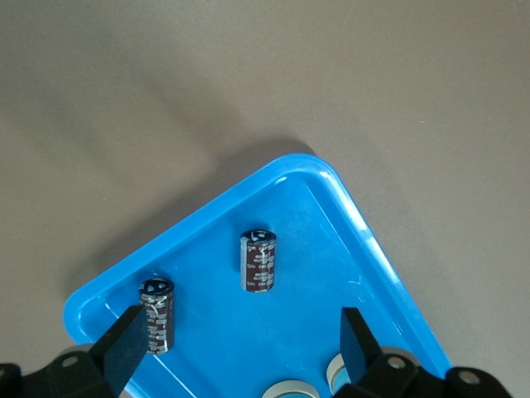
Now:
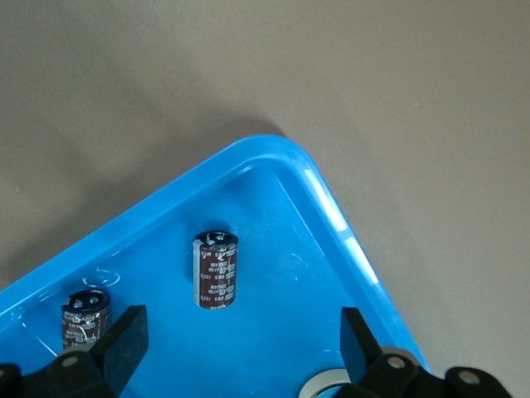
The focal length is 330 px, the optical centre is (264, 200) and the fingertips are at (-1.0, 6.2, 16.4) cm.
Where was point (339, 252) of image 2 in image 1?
[360, 247]
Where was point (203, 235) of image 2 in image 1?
[248, 233]
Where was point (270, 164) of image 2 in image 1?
[301, 175]
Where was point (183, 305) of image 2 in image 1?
[232, 289]
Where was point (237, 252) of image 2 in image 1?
[275, 246]
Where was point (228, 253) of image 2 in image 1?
[269, 247]
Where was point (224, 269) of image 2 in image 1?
[266, 260]
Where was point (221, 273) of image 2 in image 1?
[263, 263]
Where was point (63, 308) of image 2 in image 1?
[140, 291]
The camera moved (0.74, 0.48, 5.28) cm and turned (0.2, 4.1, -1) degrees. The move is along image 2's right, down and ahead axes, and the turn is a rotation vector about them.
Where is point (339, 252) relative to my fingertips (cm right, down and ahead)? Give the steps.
In image 1: (360, 247)
Lens distortion: small
Without the rotation = (360, 247) rotated by (-0.2, -4.1, 1) degrees = (334, 249)
Shift in x = 334 - 339 = -5 px, too small to triangulate
Depth ~ 22.0 cm
Right of the camera = (x - centre x) * depth / focal length = (339 - 264) * 22.0 / 330 = 5.0 cm
Down from the camera = (y - centre y) * depth / focal length = (252 - 200) * 22.0 / 330 = 3.5 cm
Offset = (right, down, depth) - fingertips = (5.0, 3.5, 22.0) - (-1.0, 6.2, 16.4) = (6.0, -2.7, 5.6) cm
If I closed now, would that point be between the fingertips? no
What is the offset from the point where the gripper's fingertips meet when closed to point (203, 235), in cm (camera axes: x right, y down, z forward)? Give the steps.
In image 1: (248, 233)
Lens distortion: small
Without the rotation = (248, 233) rotated by (-0.2, -4.1, 1) degrees = (224, 234)
Shift in x = 224 - 203 = 21 px
Pixels from centre = 224 - 264 = -40 px
Depth = (focal length * move right - pixels from centre * move ahead) / shift = (330 * 0.74 - (-40) * 5.28) / 21 = (244.2 - (-211.2)) / 21 = 455.4 / 21 = 21.7 cm
Right of the camera = (x - centre x) * depth / focal length = (203 - 264) * 21.7 / 330 = -4.0 cm
Down from the camera = (y - centre y) * depth / focal length = (235 - 200) * 21.7 / 330 = 2.3 cm
Offset = (right, down, depth) - fingertips = (-4.0, 2.3, 21.7) - (-1.0, 6.2, 16.4) = (-3.0, -3.9, 5.3) cm
If I closed now, would that point be between the fingertips? no
